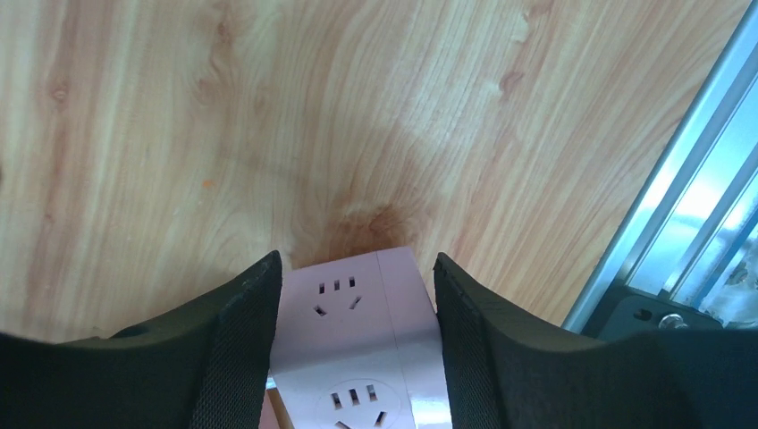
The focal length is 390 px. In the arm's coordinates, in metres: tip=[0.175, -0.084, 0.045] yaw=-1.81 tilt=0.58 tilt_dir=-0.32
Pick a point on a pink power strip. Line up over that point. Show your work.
Pink power strip: pixel (356, 352)
Going straight down, the gripper lands at: (360, 256)
Gap right in the picture ≈ -0.002 m
Gap up in the picture ≈ -0.015 m
Picture right, in the arm's axes = (cos(yaw), sin(yaw)) = (cos(-1.81), sin(-1.81)) = (-0.237, -0.972)
Picture up, in the arm's axes = (-sin(yaw), cos(yaw)) = (0.972, -0.237)
Move = gap right · picture right + gap up · picture up = -0.002 · (-0.237, -0.972) + (-0.015) · (0.972, -0.237) = (-0.014, 0.005) m
Goal = tip + move = (0.175, -0.084) + (-0.014, 0.005) = (0.161, -0.079) m
Length of the move = √((-0.014)² + 0.005²) = 0.015 m
Lined up before moving (within 0.02 m)? 0.015 < 0.02, so yes
